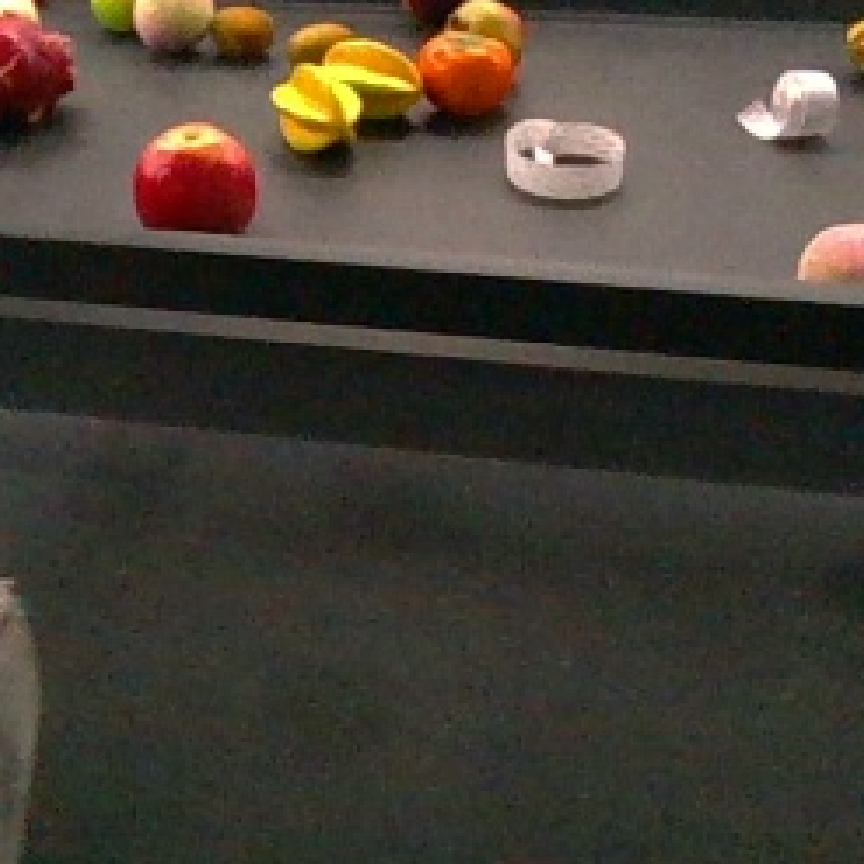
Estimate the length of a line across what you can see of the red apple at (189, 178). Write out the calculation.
Physical size ≈ 9.3 cm
Endpoints: (134, 178), (257, 178)
Apparent size = 257 - 134 = 123 px
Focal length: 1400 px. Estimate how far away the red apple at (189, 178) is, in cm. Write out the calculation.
Distance = focal length · physical size / apparent size = 1400 · 9.3 / 123 = 105.9 cm
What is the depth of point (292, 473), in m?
0.826
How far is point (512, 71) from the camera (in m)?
1.282
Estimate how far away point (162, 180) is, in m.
1.056
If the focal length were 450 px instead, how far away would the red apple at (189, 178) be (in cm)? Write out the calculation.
Distance = focal length · physical size / apparent size = 450 · 9.3 / 123 = 34.0 cm
